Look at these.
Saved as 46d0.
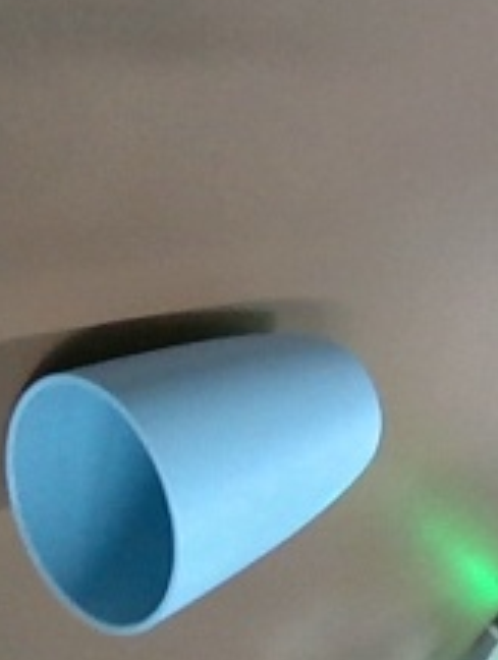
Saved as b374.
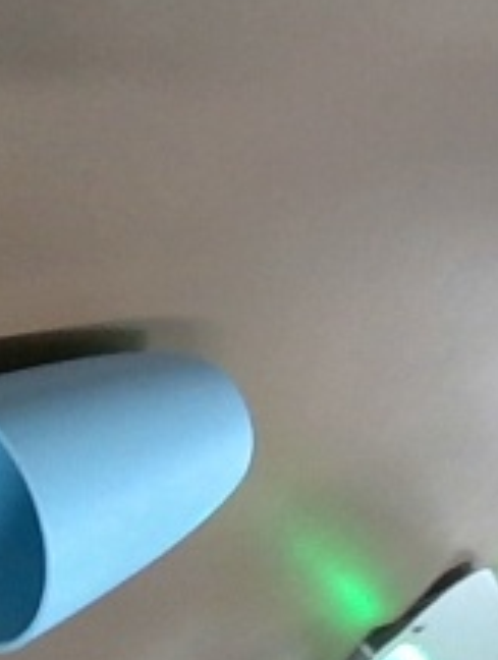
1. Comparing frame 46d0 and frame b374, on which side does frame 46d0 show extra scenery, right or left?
left
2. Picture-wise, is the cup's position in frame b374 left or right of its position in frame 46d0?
left
